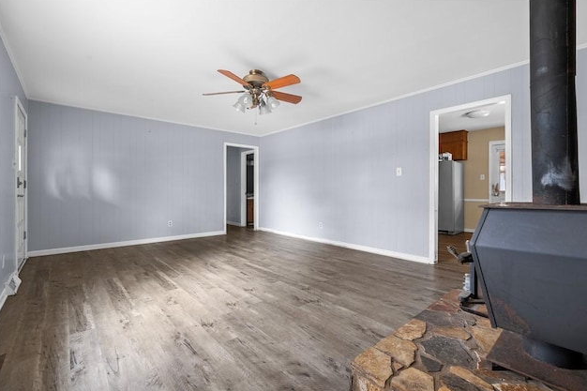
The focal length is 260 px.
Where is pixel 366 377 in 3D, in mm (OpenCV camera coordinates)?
(275, 687, 989)

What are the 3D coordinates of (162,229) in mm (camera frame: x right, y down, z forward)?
(-2605, 674, 5233)

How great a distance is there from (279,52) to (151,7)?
1.13m

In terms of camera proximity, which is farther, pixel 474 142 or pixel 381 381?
pixel 474 142

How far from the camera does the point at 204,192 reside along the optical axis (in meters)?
5.77

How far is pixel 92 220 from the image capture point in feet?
14.8

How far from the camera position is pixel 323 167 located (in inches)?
202

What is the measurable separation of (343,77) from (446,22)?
124 centimetres

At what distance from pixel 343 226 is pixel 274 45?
320cm

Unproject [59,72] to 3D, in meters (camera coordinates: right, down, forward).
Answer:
(-2.79, -1.46, 3.13)

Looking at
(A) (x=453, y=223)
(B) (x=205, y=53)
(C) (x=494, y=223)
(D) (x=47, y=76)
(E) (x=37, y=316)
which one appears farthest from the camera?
(A) (x=453, y=223)

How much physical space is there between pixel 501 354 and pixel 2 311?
3.47 meters

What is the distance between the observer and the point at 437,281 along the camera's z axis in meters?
2.92

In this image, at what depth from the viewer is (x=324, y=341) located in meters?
1.78

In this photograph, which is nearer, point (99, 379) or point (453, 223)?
point (99, 379)

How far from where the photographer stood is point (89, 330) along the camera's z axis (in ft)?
6.34

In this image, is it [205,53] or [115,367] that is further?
[205,53]

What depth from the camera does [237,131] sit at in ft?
20.3

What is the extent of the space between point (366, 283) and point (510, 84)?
274 cm

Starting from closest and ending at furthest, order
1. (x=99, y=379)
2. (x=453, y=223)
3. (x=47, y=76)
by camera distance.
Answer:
(x=99, y=379)
(x=47, y=76)
(x=453, y=223)

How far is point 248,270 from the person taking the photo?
337 centimetres

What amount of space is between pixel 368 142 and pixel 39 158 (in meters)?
5.16

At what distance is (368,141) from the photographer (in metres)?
4.33
